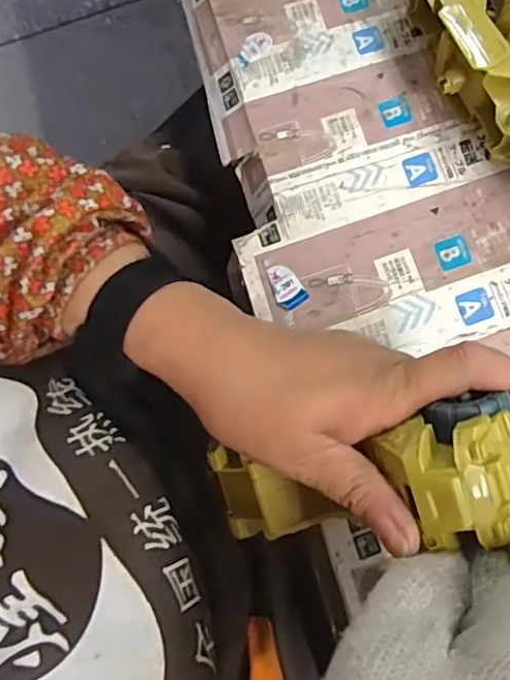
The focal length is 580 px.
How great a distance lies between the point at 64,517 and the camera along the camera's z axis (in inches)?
11.72

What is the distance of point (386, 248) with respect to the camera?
0.35 m

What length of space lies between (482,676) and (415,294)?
8.05 inches

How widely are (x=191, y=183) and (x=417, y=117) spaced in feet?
0.66

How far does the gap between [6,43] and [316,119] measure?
126.1 cm

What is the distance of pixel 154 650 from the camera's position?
274mm

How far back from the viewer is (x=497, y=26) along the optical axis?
30.1 centimetres

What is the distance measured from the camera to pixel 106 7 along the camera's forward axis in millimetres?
1321

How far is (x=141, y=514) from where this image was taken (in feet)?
1.02

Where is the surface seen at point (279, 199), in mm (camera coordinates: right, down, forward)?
(20, -93, 370)

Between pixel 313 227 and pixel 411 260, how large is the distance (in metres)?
0.07

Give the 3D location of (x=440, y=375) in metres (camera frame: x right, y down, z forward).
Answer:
(0.083, 0.014, 0.245)

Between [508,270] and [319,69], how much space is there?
0.19m

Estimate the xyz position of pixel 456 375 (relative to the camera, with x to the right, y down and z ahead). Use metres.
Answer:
(0.089, 0.014, 0.242)

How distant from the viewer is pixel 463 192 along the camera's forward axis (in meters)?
0.34

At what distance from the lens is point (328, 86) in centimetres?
37.2

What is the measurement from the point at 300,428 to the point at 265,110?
0.754ft

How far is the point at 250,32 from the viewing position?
394 mm
